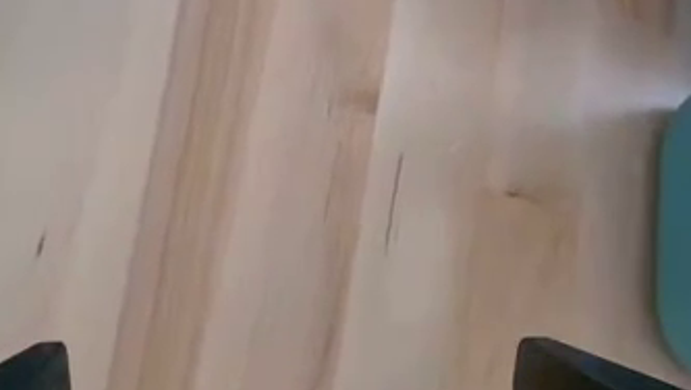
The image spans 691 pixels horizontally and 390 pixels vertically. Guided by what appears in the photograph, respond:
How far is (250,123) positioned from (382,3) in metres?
0.073

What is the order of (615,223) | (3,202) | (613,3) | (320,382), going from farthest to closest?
(613,3)
(615,223)
(320,382)
(3,202)

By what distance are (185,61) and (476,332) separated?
0.135 metres

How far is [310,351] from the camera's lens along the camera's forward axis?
0.212 m

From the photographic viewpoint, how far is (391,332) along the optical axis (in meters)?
0.226

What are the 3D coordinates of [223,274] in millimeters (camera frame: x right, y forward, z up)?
(-38, 206, -25)

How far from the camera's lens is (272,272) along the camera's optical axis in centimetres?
21.3

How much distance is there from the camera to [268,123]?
22.6 cm

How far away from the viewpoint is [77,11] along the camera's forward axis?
20.7 centimetres

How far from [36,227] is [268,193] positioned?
7.3 cm

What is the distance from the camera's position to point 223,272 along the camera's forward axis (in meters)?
0.206

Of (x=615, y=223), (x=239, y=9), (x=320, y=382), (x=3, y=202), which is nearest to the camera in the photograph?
(x=3, y=202)

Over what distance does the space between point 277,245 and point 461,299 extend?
0.070 m

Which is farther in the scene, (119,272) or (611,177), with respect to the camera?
(611,177)

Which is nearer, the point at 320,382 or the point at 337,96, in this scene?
the point at 320,382

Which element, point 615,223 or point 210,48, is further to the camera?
point 615,223

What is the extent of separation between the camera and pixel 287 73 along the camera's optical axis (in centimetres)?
23.4

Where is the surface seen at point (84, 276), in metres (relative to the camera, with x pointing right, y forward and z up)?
(-0.077, 0.188, -0.024)

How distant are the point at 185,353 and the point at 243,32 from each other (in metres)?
0.109

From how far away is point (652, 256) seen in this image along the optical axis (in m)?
0.282

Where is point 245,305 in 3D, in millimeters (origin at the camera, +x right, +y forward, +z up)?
(-31, 207, -35)

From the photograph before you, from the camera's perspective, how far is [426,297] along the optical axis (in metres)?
0.235

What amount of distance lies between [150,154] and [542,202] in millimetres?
147
